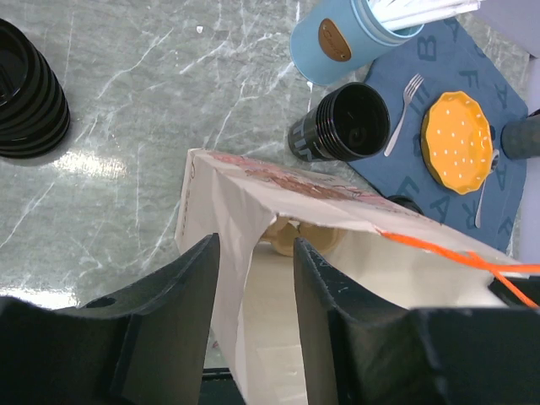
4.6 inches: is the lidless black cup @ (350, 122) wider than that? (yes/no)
no
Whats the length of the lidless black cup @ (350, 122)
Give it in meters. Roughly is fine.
I'd put the lidless black cup @ (350, 122) at 0.14 meters.
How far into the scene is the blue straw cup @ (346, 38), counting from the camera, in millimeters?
About 402 millimeters from the camera.
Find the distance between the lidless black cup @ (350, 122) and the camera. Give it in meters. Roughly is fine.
Approximately 0.44 meters.
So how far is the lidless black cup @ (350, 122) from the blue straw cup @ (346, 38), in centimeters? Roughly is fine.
Around 10 centimeters.
